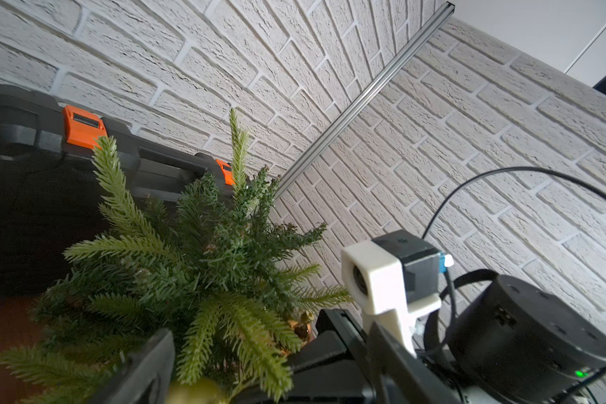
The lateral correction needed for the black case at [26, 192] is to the left.
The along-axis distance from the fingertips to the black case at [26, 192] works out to 14.6 cm.
